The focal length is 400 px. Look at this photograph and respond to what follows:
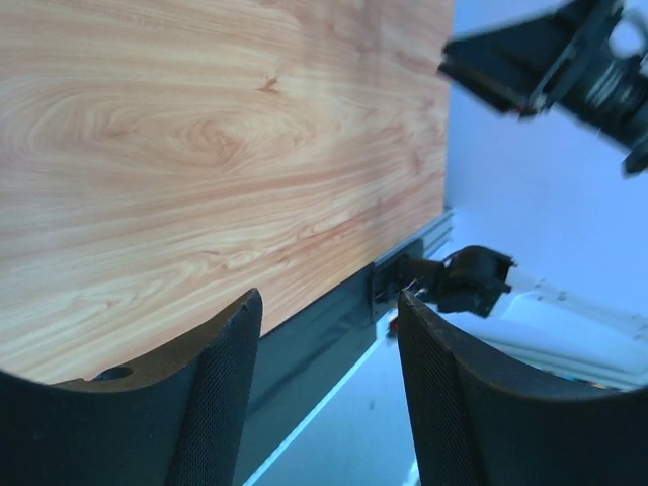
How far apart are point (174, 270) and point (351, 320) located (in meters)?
0.27

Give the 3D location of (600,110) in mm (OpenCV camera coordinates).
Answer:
(221, -111, 319)

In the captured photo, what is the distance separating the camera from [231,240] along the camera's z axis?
0.29 m

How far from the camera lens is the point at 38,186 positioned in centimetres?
18.2

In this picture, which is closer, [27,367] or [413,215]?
[27,367]

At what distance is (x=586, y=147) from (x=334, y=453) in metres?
0.65

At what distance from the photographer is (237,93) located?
28.0cm

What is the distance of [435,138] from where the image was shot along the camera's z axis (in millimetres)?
684

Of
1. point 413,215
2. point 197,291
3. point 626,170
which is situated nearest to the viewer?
point 197,291

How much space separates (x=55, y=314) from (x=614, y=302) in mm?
867

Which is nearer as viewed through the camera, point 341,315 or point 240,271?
point 240,271

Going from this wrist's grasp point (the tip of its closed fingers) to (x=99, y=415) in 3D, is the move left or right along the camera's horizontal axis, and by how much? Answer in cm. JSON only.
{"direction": "left", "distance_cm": 2.6}

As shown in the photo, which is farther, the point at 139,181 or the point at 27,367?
the point at 139,181

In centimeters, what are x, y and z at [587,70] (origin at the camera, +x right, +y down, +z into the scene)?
(20.2, -13.8, 30.7)

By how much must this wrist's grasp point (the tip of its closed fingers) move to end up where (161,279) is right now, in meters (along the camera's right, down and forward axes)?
(-0.105, 0.001, 0.098)

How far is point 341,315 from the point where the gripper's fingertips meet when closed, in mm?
317

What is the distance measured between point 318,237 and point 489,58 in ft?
0.70

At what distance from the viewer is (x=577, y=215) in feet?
2.38

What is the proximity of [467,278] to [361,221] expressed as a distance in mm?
154

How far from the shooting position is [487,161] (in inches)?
30.23

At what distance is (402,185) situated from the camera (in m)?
0.58

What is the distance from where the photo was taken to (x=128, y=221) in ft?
0.73

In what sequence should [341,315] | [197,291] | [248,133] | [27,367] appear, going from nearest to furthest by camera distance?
[27,367]
[197,291]
[248,133]
[341,315]

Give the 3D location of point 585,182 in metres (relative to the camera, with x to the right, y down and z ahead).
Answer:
(0.457, -0.113, 0.701)

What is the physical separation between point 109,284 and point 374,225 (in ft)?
1.14

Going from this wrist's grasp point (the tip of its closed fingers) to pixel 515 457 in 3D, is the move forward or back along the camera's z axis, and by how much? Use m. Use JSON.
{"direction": "back", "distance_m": 0.092}

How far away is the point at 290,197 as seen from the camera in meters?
0.35
